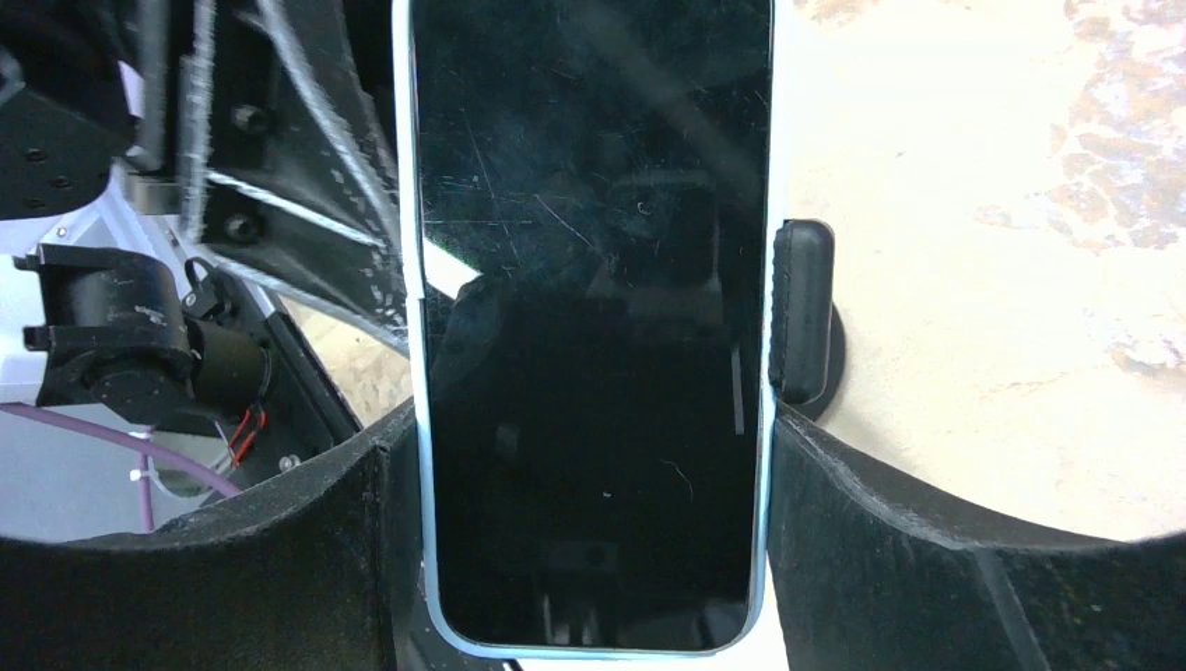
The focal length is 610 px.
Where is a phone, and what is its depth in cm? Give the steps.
Position in the image: (590, 157)
Endpoints: (409, 329), (768, 329)
Span in the image = 768 - 409 = 359 px
Actual span: about 7.1 cm
Distance = focal length * actual span / span in the image = 610 * 7.1 / 359 = 12.1 cm
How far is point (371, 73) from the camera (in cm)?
16.7
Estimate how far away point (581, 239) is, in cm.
11.6
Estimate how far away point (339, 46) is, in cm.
14.4
